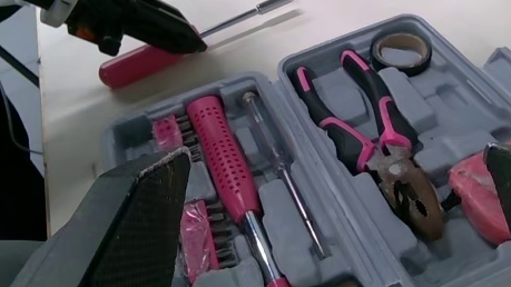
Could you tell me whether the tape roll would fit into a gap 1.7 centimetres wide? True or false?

False

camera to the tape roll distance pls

32.6 centimetres

